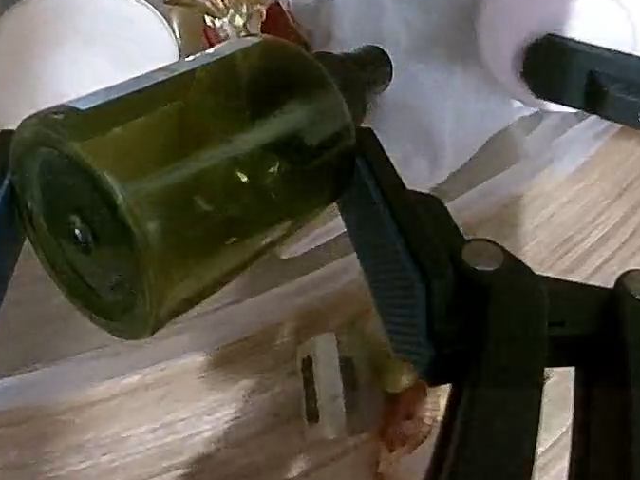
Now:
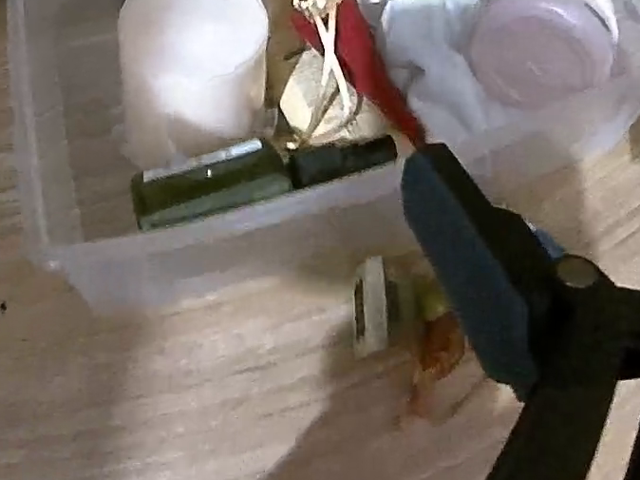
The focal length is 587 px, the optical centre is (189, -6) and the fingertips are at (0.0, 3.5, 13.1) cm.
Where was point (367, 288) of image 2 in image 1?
[318, 369]
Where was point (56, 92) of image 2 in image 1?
out of view
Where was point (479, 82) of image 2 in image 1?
[437, 95]
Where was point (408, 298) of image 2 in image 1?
[365, 369]
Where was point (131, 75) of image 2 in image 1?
[5, 119]
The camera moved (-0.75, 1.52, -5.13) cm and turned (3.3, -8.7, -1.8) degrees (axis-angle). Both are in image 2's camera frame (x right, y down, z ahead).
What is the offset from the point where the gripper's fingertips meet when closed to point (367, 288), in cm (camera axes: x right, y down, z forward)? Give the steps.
Match in image 1: (318, 369)
Lens distortion: too large to triangulate
Depth by eye ≈ 17.9 cm
Right of the camera ≈ 6.2 cm
Down from the camera ≈ 10.2 cm
From the fingertips = (right, down, depth) − fingertips = (6.2, 10.2, 17.9) − (0.0, 3.5, 13.1) = (6.2, 6.7, 4.8) cm
Between the fingers? no
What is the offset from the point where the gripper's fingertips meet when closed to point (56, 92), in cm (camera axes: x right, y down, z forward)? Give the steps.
Match in image 1: out of view, so can't triangulate
Depth by eye ≈ 25.5 cm
Right of the camera ≈ -6.0 cm
Down from the camera ≈ 4.4 cm
From the fingertips = (right, down, depth) − fingertips = (-6.0, 4.4, 25.5) − (0.0, 3.5, 13.1) = (-6.0, 0.9, 12.4) cm
Between the fingers? no
